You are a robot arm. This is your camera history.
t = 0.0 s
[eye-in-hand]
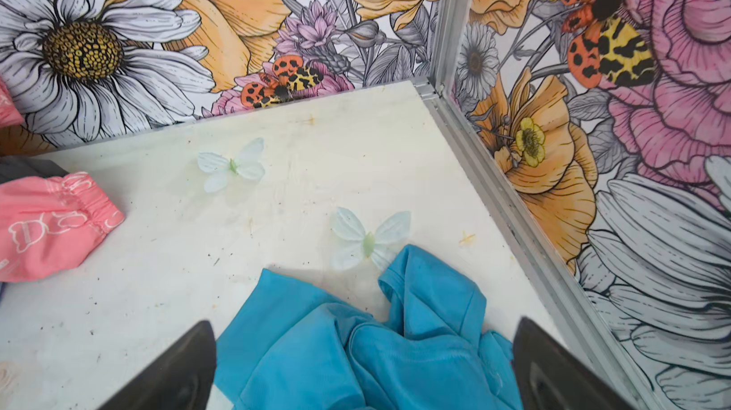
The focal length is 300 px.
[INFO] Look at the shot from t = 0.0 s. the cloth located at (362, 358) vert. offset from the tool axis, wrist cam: down 7 inches
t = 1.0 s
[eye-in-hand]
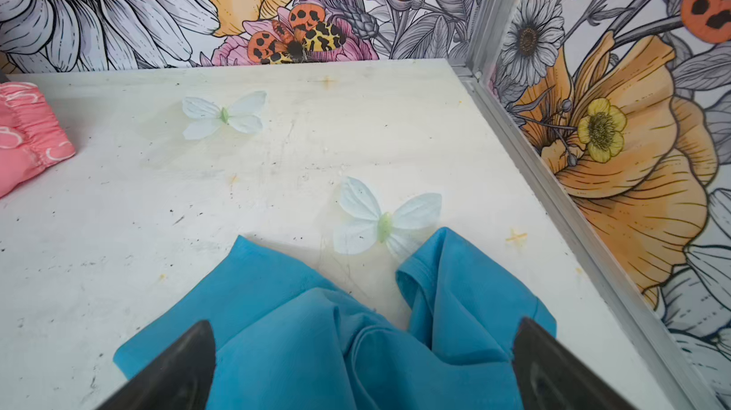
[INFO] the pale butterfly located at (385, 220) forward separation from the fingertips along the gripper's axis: 7 inches
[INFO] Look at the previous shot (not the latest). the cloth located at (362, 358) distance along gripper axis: 4 inches
